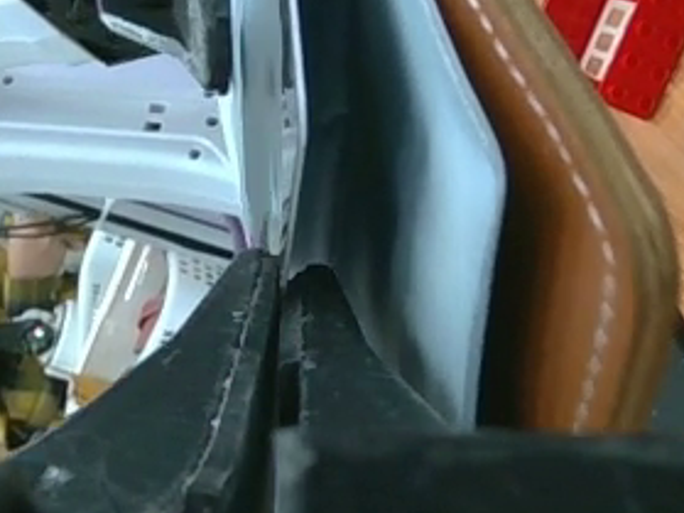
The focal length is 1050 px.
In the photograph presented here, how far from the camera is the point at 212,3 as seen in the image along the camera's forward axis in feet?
0.572

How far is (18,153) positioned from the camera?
0.513 m

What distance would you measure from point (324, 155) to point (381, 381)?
0.134ft

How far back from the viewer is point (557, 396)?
94mm

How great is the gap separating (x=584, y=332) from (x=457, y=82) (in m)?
0.025

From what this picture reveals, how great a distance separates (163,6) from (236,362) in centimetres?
14.5

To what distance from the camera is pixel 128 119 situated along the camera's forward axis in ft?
1.688

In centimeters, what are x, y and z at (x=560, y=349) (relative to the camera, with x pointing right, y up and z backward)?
(1.9, -0.8, -9.2)

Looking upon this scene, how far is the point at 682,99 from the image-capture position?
0.487 m

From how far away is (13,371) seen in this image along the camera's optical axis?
57.58 inches

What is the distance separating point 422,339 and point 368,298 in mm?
18

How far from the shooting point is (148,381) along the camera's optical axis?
0.323 feet

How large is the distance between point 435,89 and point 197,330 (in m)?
0.037

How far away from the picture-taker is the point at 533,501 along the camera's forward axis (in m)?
0.034

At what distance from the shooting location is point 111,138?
1.678ft

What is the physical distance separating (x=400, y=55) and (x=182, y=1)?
114 mm

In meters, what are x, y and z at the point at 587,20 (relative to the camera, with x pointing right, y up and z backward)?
(0.128, 0.123, -0.539)

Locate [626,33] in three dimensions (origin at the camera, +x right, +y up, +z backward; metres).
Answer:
(0.136, 0.107, -0.496)
